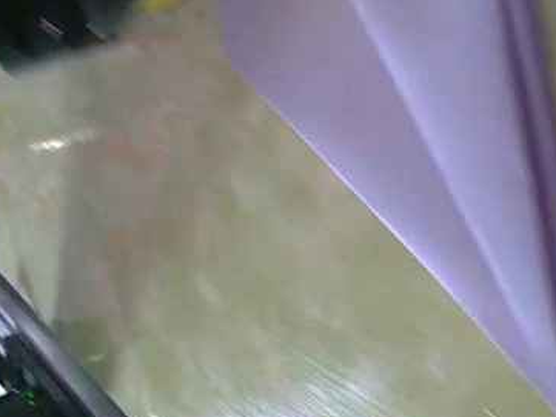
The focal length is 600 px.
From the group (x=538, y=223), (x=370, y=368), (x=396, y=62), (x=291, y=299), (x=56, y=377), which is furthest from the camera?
(x=56, y=377)

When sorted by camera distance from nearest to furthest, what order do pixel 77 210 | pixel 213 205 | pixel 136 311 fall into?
pixel 213 205 → pixel 136 311 → pixel 77 210

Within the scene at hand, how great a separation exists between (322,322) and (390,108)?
68 millimetres

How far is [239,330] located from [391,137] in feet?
0.343

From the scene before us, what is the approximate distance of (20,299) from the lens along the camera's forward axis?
48.9 centimetres

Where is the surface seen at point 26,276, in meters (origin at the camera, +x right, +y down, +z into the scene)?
(-0.172, 0.047, 0.439)

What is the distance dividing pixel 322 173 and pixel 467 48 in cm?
5.5

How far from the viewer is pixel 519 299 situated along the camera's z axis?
4.61 inches

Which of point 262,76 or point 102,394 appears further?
point 102,394

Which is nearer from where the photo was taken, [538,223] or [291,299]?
[538,223]

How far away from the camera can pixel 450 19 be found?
0.118 m

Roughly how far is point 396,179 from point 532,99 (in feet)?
0.129

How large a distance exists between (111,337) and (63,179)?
87 millimetres

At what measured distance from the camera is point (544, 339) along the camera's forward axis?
0.374ft

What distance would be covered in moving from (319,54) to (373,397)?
92 millimetres

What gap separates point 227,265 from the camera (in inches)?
8.32

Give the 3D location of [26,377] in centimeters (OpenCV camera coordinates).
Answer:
(-18.2, 12.4, 46.2)

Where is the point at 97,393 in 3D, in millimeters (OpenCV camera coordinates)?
(-106, 110, 370)

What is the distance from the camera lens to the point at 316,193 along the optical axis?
0.164m

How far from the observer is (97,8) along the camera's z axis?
11.3 cm

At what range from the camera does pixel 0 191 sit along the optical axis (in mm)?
447

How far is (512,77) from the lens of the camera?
0.358 ft

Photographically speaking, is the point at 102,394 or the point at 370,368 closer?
the point at 370,368
